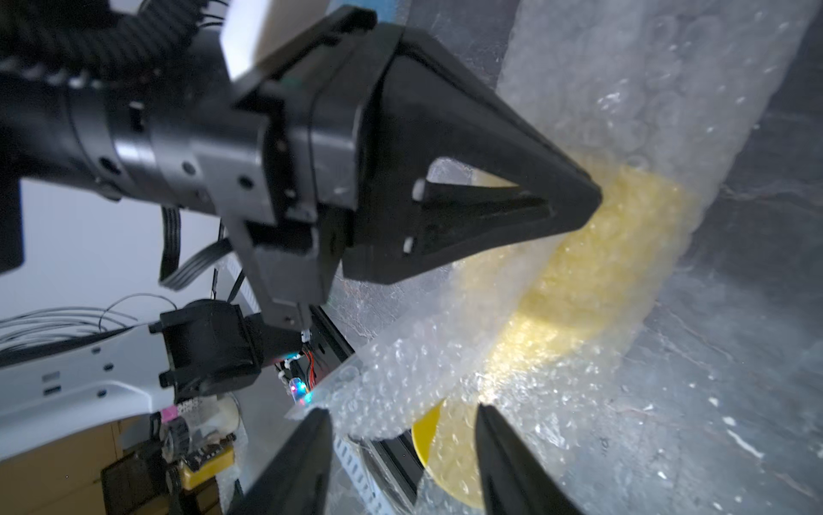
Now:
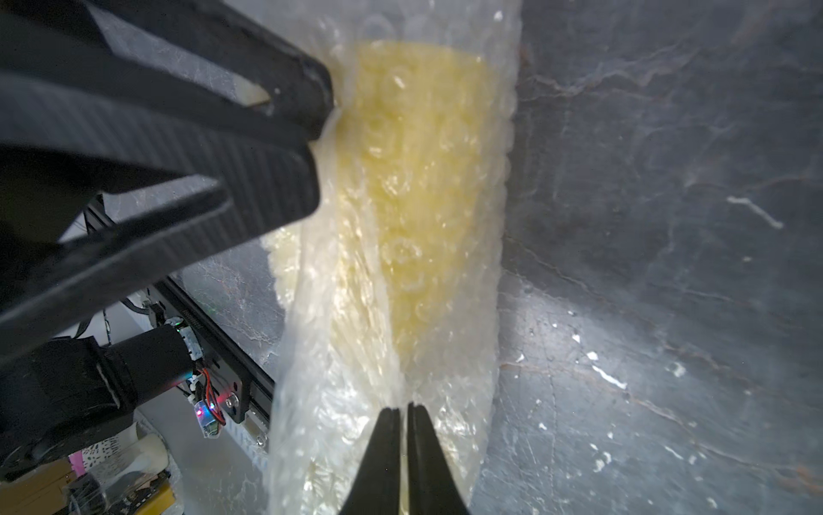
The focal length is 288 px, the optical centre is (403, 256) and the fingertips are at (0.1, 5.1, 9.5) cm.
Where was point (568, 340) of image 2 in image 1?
[704, 401]
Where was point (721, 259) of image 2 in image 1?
out of view
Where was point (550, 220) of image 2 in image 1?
[703, 295]
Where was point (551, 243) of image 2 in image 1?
[700, 314]
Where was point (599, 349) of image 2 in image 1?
[737, 416]
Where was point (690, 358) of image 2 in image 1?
out of view
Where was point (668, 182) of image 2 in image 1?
out of view
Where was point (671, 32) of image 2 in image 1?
out of view
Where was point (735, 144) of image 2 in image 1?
out of view
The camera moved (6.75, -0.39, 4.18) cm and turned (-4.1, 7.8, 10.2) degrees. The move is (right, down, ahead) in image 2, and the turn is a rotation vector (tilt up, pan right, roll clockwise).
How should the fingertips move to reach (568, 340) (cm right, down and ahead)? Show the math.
Same point in image 1: (704, 401)
Lens distortion: small
Corrected for the turn = (704, 401) rotated by (4.1, -7.8, -10.2) degrees = (641, 317)
Disparity in x = 641 - 568 = 73 px
Pixels from centre = 641 - 403 = 238 px
Depth = (focal length × move right - pixels from centre × move ahead) / disparity = (288 × 6.75 - 238 × 4.18) / 73 = (1944 - 994.84) / 73 = 949.16 / 73 = 13.0 cm
Right of the camera ≈ 7.5 cm
Down from the camera ≈ 3.5 cm
Offset = (right, down, depth) - fingertips = (7.5, 3.5, 13.0) - (0.1, 5.1, 9.5) = (7.4, -1.6, 3.5) cm
Between the fingers? no
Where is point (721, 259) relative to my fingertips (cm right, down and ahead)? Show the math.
Same point in image 1: out of view, so can't triangulate
Estimated depth ≈ 9.8 cm
Right of the camera = (x - centre x) × depth / focal length = (721 - 403) × 9.8 / 288 = 10.8 cm
Down from the camera = (y - centre y) × depth / focal length = (259 - 256) × 9.8 / 288 = 0.1 cm
Offset = (right, down, depth) - fingertips = (10.8, 0.1, 9.8) - (0.1, 5.1, 9.5) = (10.7, -5.0, 0.3) cm
Between the fingers? no
